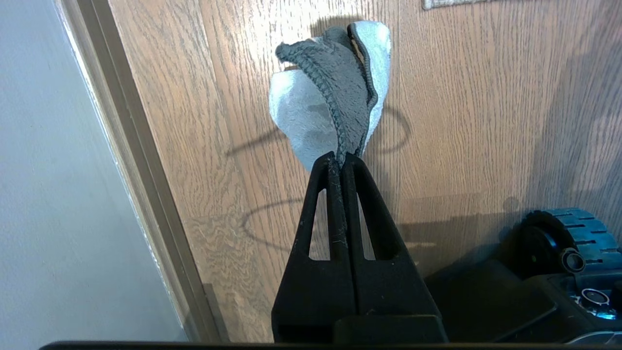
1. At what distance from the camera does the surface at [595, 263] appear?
404 millimetres, roughly.
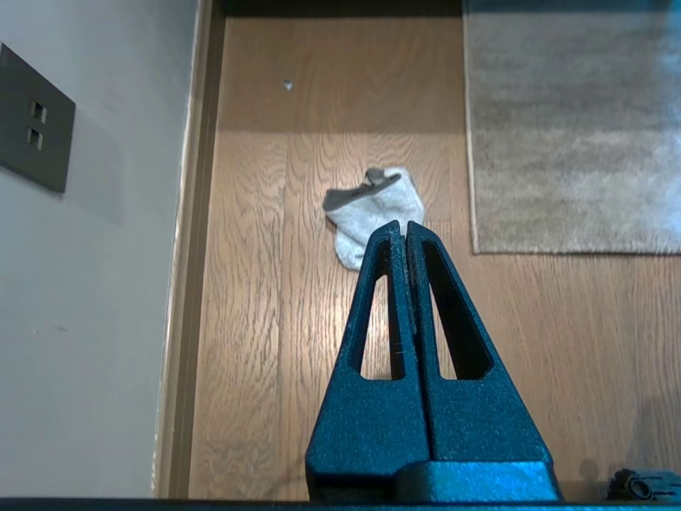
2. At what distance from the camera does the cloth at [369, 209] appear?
643 millimetres, roughly.
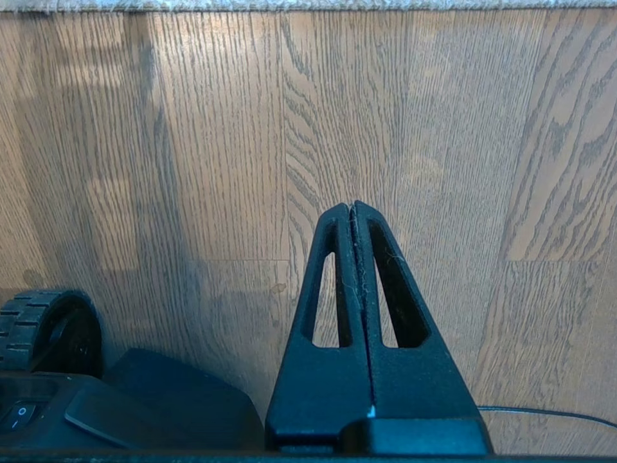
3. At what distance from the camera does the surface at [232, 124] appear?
438 millimetres, roughly.
